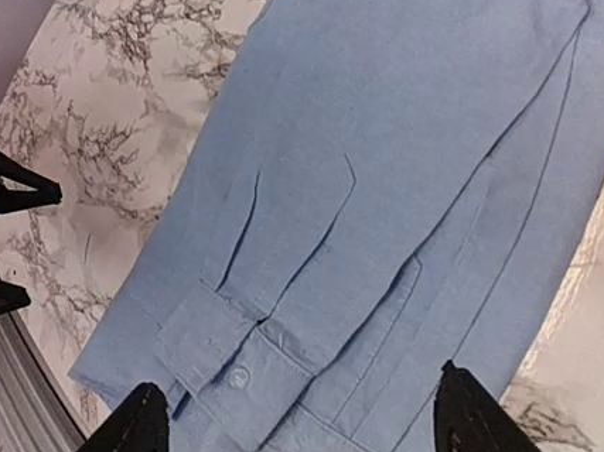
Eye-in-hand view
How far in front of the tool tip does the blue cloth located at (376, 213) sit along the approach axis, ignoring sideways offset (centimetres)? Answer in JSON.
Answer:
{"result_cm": 14.9}
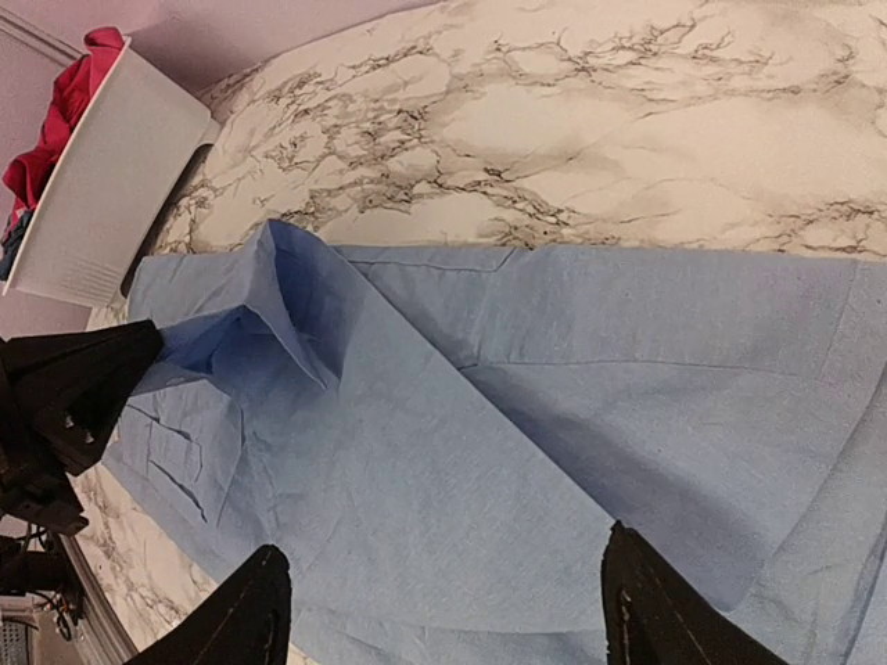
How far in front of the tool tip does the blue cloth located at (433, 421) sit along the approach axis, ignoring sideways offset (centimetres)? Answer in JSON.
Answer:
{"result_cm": 12.6}
